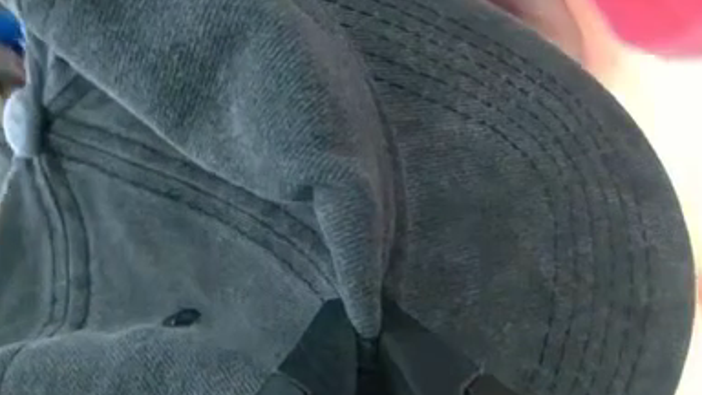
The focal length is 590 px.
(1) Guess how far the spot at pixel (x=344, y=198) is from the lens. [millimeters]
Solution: about 96 mm
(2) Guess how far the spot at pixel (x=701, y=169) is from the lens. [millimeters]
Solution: about 244 mm
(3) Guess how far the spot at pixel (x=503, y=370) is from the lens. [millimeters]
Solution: about 120 mm
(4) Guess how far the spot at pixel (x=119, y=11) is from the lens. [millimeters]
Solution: about 111 mm
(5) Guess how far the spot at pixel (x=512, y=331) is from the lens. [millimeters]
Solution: about 121 mm
